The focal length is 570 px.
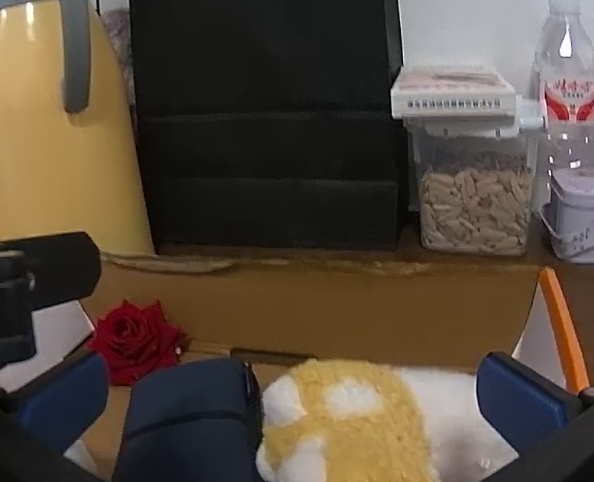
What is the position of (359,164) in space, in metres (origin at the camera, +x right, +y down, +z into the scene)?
(0.054, -0.067, 0.492)

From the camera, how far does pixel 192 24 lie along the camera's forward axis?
1.634 ft

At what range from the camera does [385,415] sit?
19.3cm

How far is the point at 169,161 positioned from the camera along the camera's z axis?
549mm

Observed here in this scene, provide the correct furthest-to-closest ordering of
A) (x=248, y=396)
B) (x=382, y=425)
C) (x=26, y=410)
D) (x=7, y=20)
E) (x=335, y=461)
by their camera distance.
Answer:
(x=7, y=20), (x=248, y=396), (x=382, y=425), (x=335, y=461), (x=26, y=410)

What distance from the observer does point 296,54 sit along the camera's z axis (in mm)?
476

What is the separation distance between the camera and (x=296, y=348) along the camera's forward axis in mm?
354

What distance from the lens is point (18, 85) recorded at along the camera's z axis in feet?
1.298

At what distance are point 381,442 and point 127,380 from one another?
0.208 m

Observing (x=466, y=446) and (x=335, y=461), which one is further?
(x=466, y=446)

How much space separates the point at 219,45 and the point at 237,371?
322 mm

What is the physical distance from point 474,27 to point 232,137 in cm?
26.8

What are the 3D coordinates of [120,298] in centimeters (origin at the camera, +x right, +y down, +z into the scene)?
(-12.2, 4.0, 37.9)

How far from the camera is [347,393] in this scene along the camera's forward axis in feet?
0.663

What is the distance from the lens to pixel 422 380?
226 mm

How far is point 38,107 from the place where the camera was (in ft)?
1.317

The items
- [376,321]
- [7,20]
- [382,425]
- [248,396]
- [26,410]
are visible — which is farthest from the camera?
[7,20]

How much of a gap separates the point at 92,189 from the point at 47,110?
0.246ft

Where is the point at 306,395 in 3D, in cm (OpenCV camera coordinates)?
(0.4, 5.7, 20.4)

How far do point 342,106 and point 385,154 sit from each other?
0.055 m

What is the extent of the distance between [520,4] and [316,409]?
47.9 centimetres

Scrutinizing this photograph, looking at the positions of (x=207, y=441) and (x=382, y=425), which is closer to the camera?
(x=382, y=425)

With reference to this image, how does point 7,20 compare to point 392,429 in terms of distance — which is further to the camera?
point 7,20
